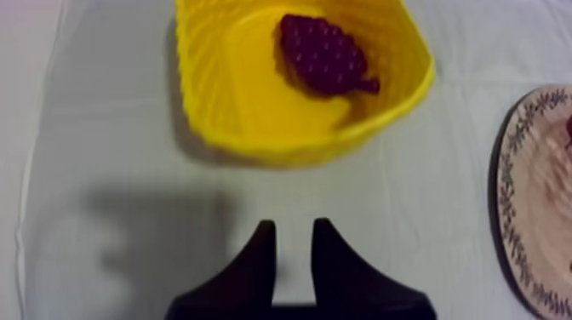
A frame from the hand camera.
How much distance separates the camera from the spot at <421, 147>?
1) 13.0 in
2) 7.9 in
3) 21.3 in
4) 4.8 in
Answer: 1)
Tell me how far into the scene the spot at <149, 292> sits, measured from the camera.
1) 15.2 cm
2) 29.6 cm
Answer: 2)
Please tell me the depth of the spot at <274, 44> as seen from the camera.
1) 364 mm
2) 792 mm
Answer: 1)
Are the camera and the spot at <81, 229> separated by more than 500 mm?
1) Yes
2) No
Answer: 2)
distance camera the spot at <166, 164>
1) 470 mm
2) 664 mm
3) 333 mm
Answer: 3)
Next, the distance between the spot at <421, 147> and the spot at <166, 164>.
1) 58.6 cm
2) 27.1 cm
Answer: 2)
